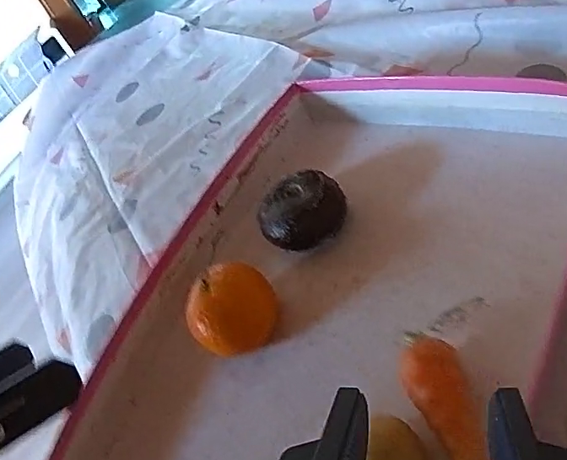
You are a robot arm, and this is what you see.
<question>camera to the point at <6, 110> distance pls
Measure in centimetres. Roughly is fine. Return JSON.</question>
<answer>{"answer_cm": 202}</answer>
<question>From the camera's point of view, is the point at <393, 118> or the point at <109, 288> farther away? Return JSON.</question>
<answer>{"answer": "point at <109, 288>"}</answer>
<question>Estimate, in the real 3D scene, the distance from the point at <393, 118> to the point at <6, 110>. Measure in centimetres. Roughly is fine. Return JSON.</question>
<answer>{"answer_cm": 223}</answer>
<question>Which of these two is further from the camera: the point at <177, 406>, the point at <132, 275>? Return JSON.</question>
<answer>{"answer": "point at <132, 275>"}</answer>
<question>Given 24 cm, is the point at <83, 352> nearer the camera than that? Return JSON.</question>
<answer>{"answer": false}</answer>
